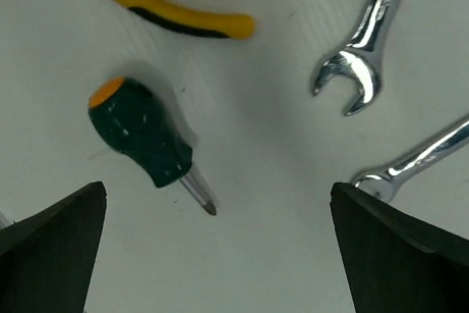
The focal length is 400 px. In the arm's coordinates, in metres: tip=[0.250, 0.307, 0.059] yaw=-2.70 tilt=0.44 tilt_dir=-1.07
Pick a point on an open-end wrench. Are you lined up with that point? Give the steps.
Open-end wrench: pixel (355, 60)
Going straight down, the gripper lands at: (221, 117)
Error right in the picture: about 0.068 m
Error up in the picture: about 0.032 m
Picture right, in the arm's axes = (cos(yaw), sin(yaw)) = (cos(-2.70), sin(-2.70)) = (-0.904, -0.427)
Picture up, in the arm's axes = (-sin(yaw), cos(yaw)) = (0.427, -0.904)
Move = error right * picture right + error up * picture up = 0.068 * (-0.904, -0.427) + 0.032 * (0.427, -0.904) = (-0.048, -0.058) m
Target = tip + move = (0.250, 0.307) + (-0.048, -0.058) = (0.202, 0.249) m
Distance to move = sqrt((-0.048)^2 + (-0.058)^2) = 0.075 m
Lined up (within 0.02 m)? 0.075 >= 0.02, so no
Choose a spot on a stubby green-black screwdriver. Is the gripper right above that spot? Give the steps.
Stubby green-black screwdriver: pixel (129, 118)
Going straight down, the gripper lands at: (221, 117)
Error right in the picture: about -0.042 m
Error up in the picture: about 0.011 m
Picture right, in the arm's axes = (cos(yaw), sin(yaw)) = (cos(-2.70), sin(-2.70)) = (-0.904, -0.427)
Picture up, in the arm's axes = (-sin(yaw), cos(yaw)) = (0.427, -0.904)
Move = error right * picture right + error up * picture up = -0.042 * (-0.904, -0.427) + 0.011 * (0.427, -0.904) = (0.043, 0.008) m
Target = tip + move = (0.250, 0.307) + (0.043, 0.008) = (0.293, 0.315) m
Distance to move = sqrt(0.043^2 + 0.008^2) = 0.044 m
Lined up (within 0.02 m)? 0.044 >= 0.02, so no
